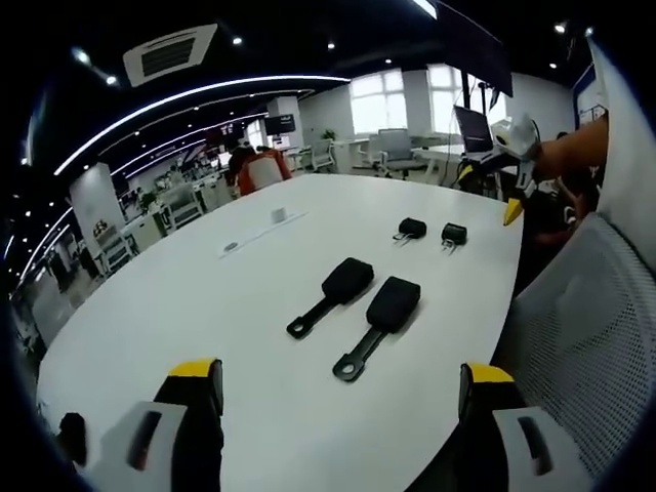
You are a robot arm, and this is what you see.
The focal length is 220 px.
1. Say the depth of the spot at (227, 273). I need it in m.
Roughly 0.417 metres.
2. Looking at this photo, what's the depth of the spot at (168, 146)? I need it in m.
Roughly 4.362 metres.
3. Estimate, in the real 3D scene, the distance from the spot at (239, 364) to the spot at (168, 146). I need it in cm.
Roughly 743.1 centimetres.
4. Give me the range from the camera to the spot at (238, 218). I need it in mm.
Roughly 711 millimetres.
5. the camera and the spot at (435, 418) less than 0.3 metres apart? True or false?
True.
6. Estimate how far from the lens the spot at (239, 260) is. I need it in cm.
Roughly 45.6 centimetres.
